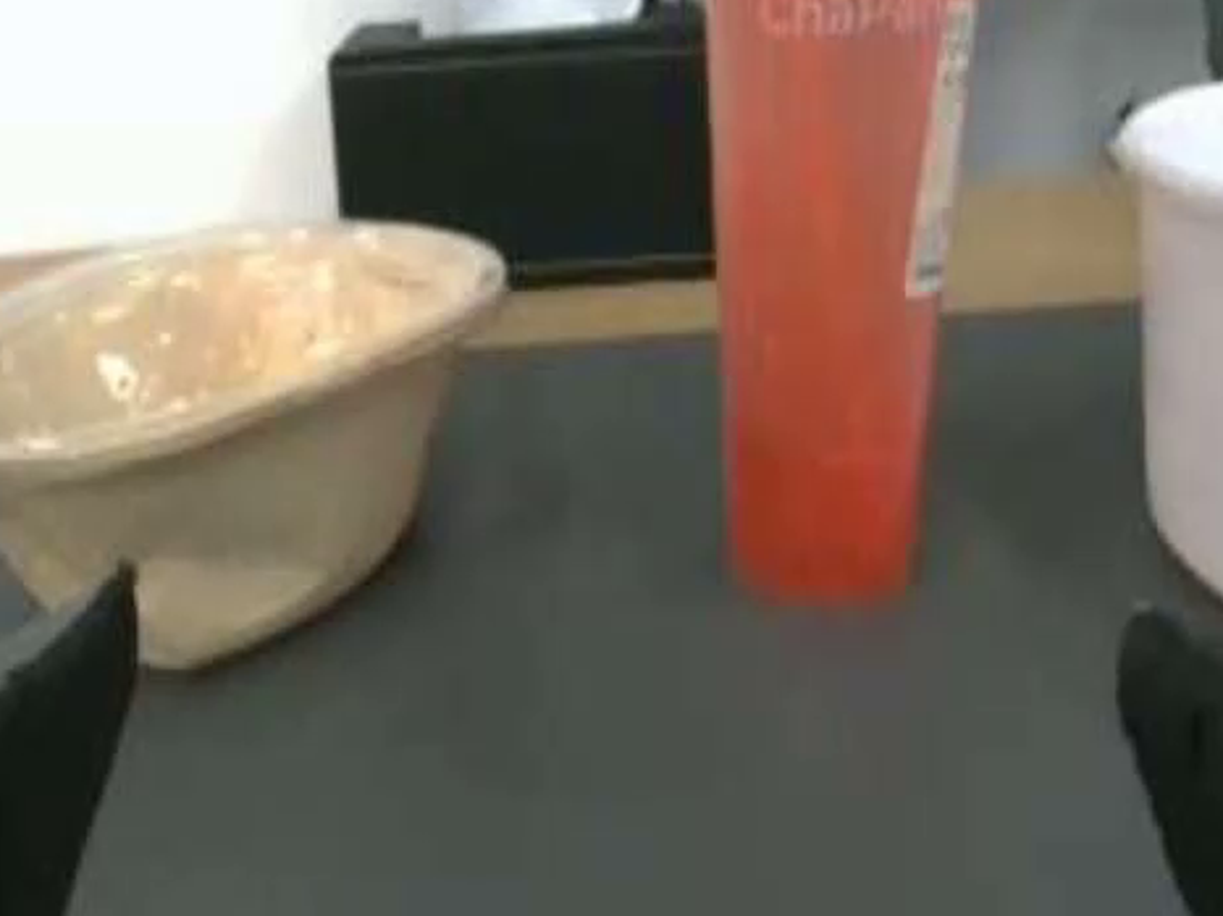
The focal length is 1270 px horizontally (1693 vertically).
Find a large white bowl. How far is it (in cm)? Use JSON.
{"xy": [269, 455], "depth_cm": 33.3}
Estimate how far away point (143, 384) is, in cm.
42.4
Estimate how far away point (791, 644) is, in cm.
35.6
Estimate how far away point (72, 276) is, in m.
0.418
